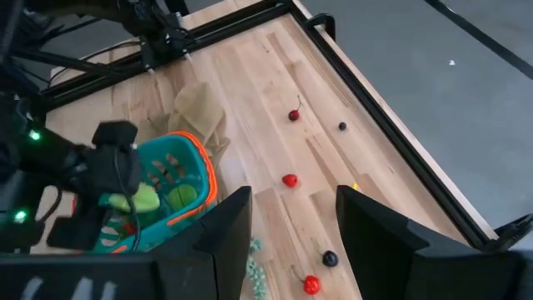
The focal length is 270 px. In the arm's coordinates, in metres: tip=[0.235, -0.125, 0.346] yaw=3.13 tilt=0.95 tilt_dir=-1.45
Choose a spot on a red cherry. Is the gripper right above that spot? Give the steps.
Red cherry: at (311, 282)
Spot straight below the gripper: (318, 289)
Gap right in the image ≈ -0.009 m
Gap up in the image ≈ 0.008 m
Image right, in the arm's axes = (cos(yaw), sin(yaw)) = (cos(3.13), sin(3.13)) = (-1.000, 0.012)
Image up, in the arm's axes = (-sin(yaw), cos(yaw)) = (-0.012, -1.000)
Move = gap right * image right + gap up * image up = -0.009 * (-1.000, 0.012) + 0.008 * (-0.012, -1.000) = (0.009, -0.008) m
New position = tip + move = (0.235, -0.125) + (0.009, -0.008) = (0.244, -0.133) m
Length of the move = sqrt(0.009^2 + (-0.008)^2) = 0.012 m
Lined up (within 0.02 m)? 0.012 < 0.02, so yes
